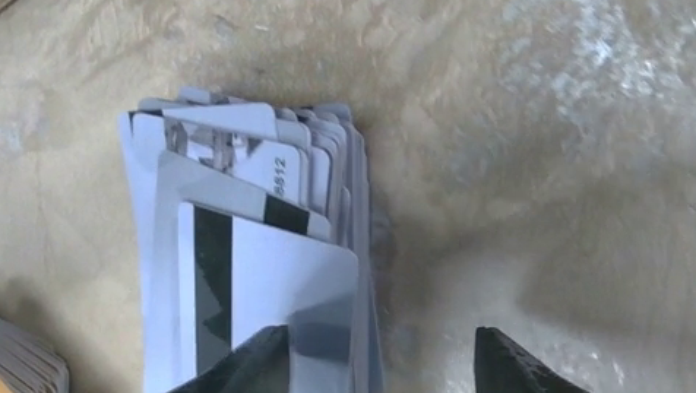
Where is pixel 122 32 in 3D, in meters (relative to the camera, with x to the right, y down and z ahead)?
(-0.072, -0.052, 0.211)

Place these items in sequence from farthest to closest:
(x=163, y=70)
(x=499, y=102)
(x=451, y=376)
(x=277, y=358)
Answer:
1. (x=163, y=70)
2. (x=451, y=376)
3. (x=499, y=102)
4. (x=277, y=358)

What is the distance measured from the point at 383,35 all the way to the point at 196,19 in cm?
6.3

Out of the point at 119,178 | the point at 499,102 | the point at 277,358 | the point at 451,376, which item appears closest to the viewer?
the point at 277,358

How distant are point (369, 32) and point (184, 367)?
104 millimetres

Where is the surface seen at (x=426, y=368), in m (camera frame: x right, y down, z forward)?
(0.022, 0.049, 0.175)

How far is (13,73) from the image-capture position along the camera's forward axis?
247 mm

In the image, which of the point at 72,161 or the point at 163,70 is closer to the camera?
the point at 163,70

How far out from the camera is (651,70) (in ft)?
0.426

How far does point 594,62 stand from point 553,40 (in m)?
0.010

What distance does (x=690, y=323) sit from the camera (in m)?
0.135

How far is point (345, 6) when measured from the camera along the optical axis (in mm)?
166

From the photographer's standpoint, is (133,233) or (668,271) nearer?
(668,271)

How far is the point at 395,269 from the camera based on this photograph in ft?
0.571

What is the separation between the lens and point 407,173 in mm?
166

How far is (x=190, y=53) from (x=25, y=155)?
10.0 cm

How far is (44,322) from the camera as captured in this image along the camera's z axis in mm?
275

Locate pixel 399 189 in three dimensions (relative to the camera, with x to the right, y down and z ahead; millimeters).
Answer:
(14, -2, 168)

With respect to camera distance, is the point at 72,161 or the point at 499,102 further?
the point at 72,161

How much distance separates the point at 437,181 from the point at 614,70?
50 mm

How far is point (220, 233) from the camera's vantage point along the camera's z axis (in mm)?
159

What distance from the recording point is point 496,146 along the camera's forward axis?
0.152m

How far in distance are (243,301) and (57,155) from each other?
0.124 metres
